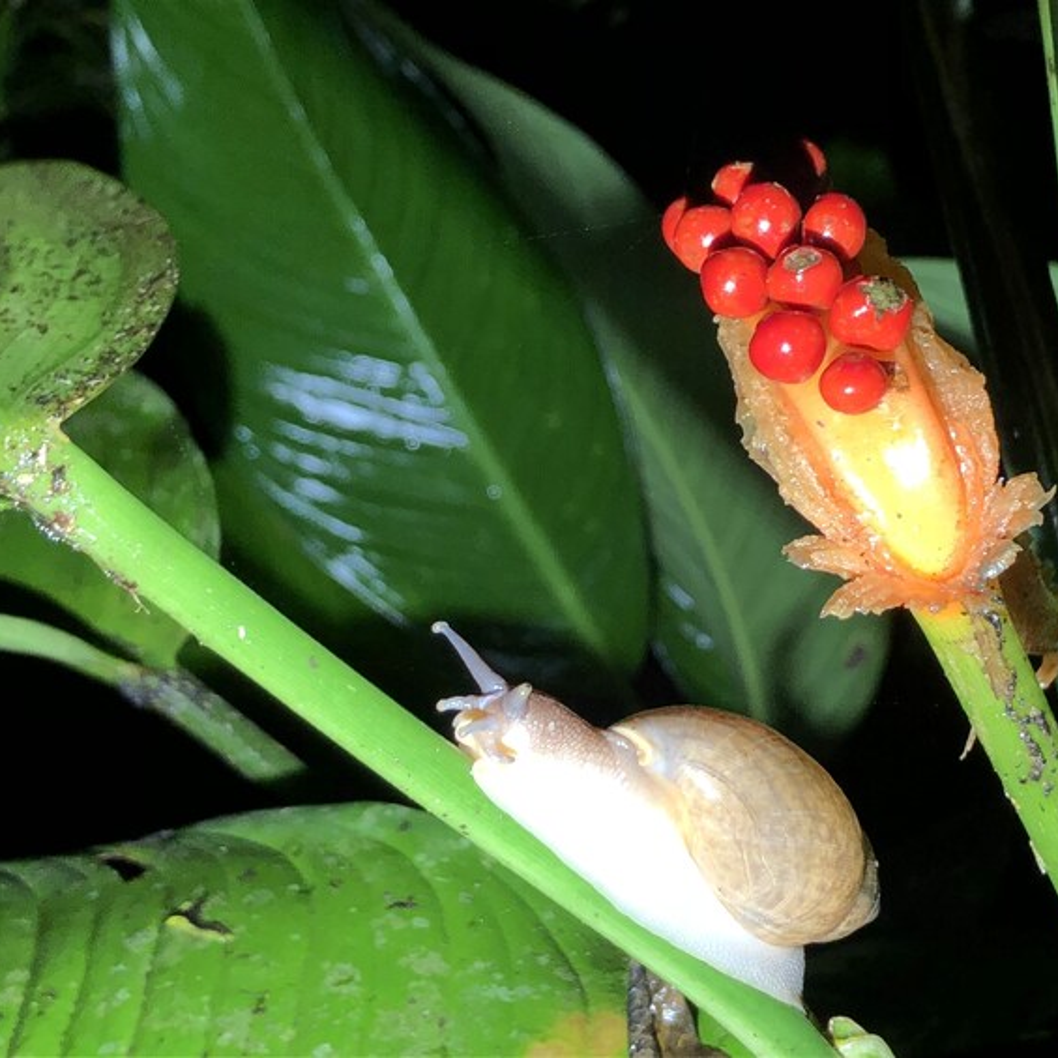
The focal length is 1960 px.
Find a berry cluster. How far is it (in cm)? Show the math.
Pixel: (794, 281)
Opposite edges: (710, 184), (888, 386)
Span in the image = sqrt((888 - 710)^2 + (386 - 184)^2) = 269 px
Physical span: about 2.6 cm
Depth = focal length * physical span / span in the image = 1960 * 2.6 / 269 = 18.9 cm
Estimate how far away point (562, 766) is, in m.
0.27
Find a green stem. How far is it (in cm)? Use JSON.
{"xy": [354, 718], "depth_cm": 20.2}
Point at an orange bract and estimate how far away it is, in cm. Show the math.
Pixel: (892, 469)
Opposite edges: (757, 319), (985, 596)
Span in the image = sqrt((985 - 757)^2 + (596 - 319)^2) = 359 px
Physical span: about 3.6 cm
Depth = focal length * physical span / span in the image = 1960 * 3.6 / 359 = 19.7 cm
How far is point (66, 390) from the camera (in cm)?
20.2
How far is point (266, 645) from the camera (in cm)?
19.8
